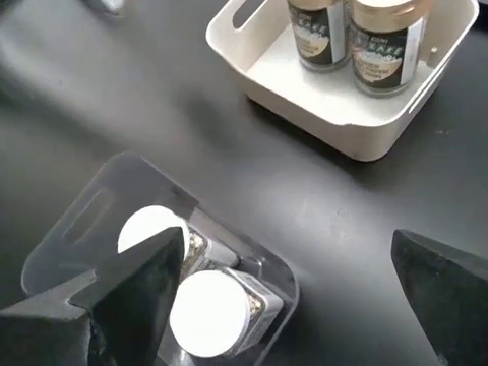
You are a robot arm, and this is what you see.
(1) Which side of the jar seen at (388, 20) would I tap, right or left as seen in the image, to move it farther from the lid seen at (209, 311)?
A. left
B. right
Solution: A.
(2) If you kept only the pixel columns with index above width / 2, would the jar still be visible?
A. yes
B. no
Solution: A.
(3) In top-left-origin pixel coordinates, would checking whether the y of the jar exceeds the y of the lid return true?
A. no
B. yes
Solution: A.
